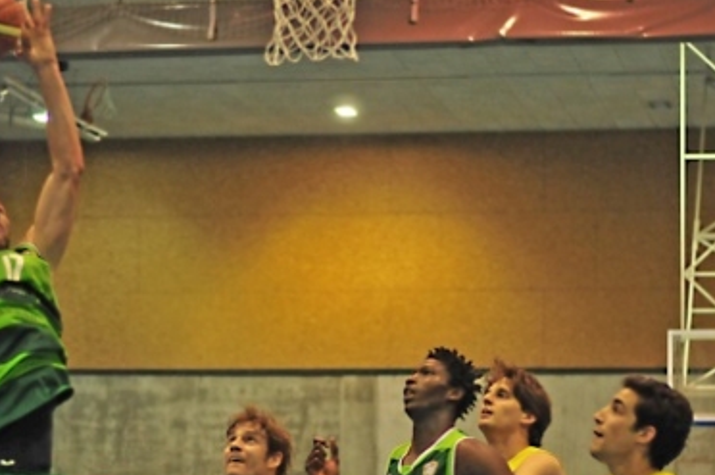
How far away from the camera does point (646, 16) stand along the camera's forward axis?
2014 centimetres

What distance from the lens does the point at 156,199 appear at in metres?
29.4

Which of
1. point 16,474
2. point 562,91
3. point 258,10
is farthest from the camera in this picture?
point 562,91

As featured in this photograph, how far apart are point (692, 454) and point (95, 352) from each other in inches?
332

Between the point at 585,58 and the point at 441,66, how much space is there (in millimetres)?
1707

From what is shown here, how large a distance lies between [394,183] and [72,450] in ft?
19.1

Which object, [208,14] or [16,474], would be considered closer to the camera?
[16,474]

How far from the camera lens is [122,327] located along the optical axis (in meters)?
29.3

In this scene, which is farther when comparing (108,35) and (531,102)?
(531,102)

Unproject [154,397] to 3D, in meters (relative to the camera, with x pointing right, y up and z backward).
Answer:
(-2.83, -2.23, -28.94)

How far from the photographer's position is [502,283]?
28.5m

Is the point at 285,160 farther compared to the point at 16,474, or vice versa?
the point at 285,160

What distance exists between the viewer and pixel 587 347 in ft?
92.7

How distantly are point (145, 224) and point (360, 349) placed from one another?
11.6 ft

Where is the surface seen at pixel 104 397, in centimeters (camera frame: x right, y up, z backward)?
(-354, -223, -2900)

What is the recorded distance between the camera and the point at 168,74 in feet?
82.7

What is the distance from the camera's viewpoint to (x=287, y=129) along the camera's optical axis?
2894 centimetres

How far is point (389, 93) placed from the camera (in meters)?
26.4

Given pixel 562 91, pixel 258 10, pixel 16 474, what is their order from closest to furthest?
pixel 16 474 → pixel 258 10 → pixel 562 91

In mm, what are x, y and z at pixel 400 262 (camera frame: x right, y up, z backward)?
(596, -345, -28748)

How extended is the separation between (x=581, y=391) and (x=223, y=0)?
934cm

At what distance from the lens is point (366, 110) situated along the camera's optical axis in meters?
27.5

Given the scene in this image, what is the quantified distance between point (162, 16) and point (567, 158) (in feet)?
29.9
